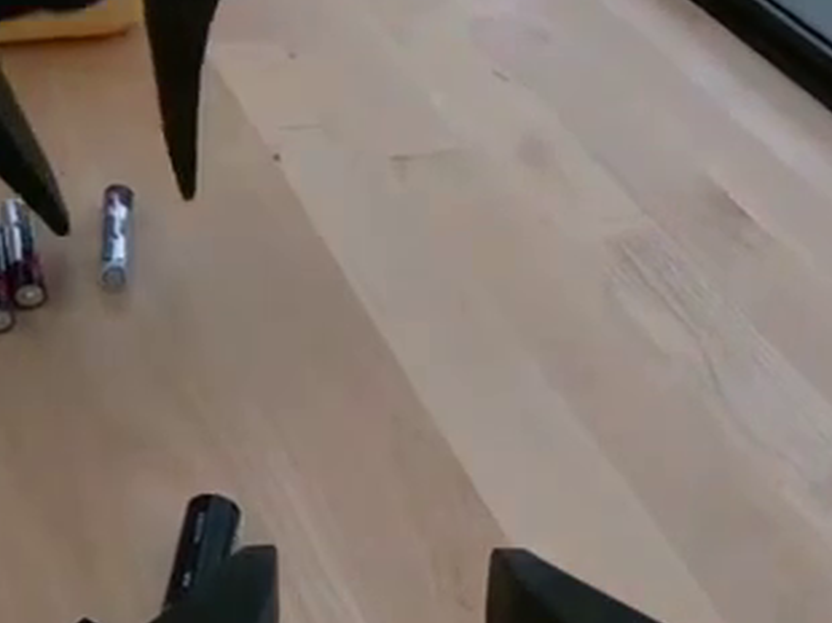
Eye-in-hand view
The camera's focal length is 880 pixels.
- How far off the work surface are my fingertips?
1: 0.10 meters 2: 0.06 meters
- 1
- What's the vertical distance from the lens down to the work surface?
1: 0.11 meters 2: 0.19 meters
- 2
